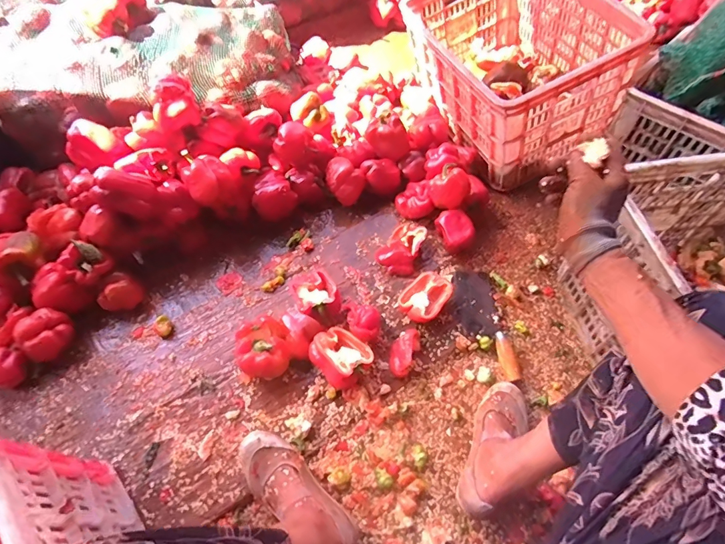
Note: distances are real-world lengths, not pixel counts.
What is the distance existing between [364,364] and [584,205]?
478mm

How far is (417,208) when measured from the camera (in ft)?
3.307

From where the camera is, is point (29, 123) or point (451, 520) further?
point (29, 123)

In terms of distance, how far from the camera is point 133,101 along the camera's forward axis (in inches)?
37.95

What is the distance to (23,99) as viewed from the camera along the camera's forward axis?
36.82 inches

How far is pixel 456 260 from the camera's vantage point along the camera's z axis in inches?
37.74

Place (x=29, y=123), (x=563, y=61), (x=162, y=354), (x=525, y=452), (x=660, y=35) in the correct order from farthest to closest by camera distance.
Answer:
(x=660, y=35) > (x=563, y=61) > (x=29, y=123) > (x=162, y=354) > (x=525, y=452)

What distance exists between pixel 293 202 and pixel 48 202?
0.595 meters

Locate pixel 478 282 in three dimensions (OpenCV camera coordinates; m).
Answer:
(0.254, 0.023, 0.914)

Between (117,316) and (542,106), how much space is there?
1021mm

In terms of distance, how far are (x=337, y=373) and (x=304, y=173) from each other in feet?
1.718

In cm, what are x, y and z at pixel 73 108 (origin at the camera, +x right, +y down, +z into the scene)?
(-65.3, -37.0, 94.4)

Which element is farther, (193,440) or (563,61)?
(563,61)

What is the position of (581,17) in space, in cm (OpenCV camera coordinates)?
(53.3, -61.8, 101.1)

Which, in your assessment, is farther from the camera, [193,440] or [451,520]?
[193,440]

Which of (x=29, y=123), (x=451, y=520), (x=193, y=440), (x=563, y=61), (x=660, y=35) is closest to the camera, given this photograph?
(x=451, y=520)

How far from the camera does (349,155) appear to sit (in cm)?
107.6

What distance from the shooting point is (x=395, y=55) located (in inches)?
56.85

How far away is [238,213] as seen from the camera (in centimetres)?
98.7

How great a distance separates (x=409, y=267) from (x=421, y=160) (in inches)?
11.53

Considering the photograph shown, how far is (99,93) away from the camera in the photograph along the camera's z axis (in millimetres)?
947

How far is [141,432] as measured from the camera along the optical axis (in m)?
0.761

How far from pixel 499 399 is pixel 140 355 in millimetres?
703
